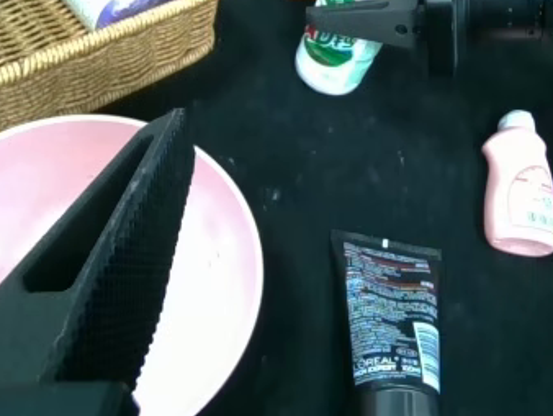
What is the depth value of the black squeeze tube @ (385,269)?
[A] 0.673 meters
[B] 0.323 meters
[B] 0.323 meters
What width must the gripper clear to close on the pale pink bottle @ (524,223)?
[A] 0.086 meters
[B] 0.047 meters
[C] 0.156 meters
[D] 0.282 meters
[B] 0.047 meters
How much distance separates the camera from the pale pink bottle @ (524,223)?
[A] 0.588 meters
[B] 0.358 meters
[B] 0.358 meters
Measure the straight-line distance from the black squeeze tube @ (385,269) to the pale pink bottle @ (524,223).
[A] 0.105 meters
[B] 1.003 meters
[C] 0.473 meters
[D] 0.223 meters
[A] 0.105 meters
